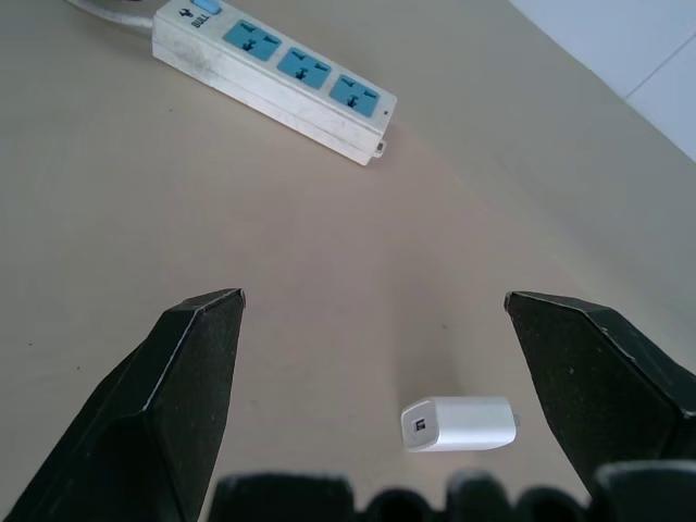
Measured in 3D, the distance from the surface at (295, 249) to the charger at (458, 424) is 14 cm.
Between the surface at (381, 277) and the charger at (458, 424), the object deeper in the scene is the surface at (381, 277).
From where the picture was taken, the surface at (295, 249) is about 28 cm away.
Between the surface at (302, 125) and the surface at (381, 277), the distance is 13 cm.
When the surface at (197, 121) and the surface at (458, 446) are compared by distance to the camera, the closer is the surface at (458, 446).
